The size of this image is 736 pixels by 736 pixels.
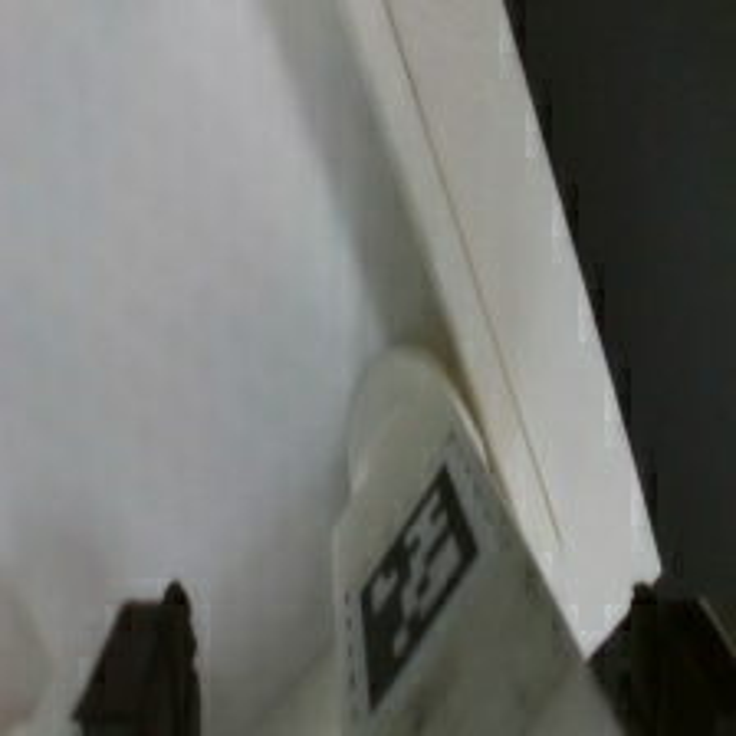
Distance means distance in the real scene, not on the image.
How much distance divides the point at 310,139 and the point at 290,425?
4.5 cm

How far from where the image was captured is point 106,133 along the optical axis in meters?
0.130

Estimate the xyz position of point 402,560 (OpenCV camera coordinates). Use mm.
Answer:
(5, 19, 90)

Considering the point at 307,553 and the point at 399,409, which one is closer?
the point at 399,409

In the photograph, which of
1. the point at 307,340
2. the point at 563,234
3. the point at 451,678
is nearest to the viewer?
the point at 451,678

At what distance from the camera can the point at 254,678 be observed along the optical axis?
15.5 cm

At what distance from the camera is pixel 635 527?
132mm

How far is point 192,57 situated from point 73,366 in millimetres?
56

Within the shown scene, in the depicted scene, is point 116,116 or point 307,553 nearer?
point 116,116

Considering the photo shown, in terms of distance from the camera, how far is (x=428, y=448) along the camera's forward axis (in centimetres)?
10.3

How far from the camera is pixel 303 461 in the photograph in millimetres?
148

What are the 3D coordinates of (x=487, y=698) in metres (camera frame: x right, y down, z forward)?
(0.014, 0.023, 0.063)

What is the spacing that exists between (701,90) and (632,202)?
0.083 feet

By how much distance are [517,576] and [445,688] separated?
0.013 meters

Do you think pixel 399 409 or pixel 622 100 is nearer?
pixel 399 409

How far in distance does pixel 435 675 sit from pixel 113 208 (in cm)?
10.7

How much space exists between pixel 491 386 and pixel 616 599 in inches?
1.92

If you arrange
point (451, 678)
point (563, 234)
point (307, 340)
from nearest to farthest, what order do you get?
1. point (451, 678)
2. point (563, 234)
3. point (307, 340)

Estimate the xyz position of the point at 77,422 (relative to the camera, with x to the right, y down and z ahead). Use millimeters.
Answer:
(-79, 9, 140)

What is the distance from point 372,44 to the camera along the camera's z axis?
0.109m

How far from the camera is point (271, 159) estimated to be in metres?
0.135

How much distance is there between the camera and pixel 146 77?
0.129 metres

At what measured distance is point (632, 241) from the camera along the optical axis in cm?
15.1
